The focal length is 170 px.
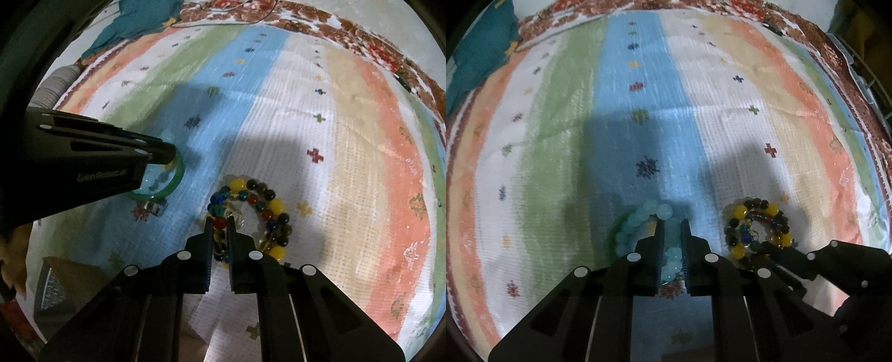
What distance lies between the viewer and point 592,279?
6.3 centimetres

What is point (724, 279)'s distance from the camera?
6.2cm

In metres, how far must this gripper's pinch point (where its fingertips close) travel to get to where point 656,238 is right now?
0.035

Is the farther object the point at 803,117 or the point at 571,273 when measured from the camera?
the point at 803,117

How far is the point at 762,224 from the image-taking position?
0.507 ft

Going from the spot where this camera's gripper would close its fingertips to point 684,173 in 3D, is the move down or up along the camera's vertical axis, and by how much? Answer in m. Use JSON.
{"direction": "up", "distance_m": 0.045}

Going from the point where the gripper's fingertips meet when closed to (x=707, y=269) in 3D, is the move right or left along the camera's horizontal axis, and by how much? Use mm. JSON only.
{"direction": "right", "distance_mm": 17}

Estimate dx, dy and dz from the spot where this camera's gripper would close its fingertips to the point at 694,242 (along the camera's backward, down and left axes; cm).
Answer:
(3.7, -0.1, -1.3)

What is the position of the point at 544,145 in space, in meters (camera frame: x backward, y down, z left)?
(-0.156, -0.046, 0.149)

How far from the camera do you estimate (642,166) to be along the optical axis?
0.162m

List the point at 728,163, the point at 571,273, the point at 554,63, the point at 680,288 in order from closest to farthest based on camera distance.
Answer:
the point at 571,273
the point at 680,288
the point at 728,163
the point at 554,63

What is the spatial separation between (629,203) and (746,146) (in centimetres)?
13.7

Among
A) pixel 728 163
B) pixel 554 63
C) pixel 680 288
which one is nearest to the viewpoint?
pixel 680 288

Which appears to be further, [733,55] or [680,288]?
[733,55]

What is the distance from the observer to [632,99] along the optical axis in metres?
0.182

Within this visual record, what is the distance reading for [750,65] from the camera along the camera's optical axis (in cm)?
22.9

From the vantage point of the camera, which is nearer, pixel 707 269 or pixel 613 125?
pixel 707 269

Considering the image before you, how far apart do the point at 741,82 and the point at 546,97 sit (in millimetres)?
287

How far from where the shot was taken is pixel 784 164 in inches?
6.89

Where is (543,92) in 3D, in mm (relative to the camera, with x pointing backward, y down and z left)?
(-177, -140, 196)

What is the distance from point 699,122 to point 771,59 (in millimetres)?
288

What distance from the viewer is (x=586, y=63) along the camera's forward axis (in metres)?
0.199

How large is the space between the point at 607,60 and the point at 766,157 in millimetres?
265

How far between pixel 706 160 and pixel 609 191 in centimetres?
9.7

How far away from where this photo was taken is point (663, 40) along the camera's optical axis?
0.745ft

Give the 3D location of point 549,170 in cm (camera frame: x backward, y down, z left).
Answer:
(-14.9, -1.4, 13.1)

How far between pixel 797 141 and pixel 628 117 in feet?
0.737
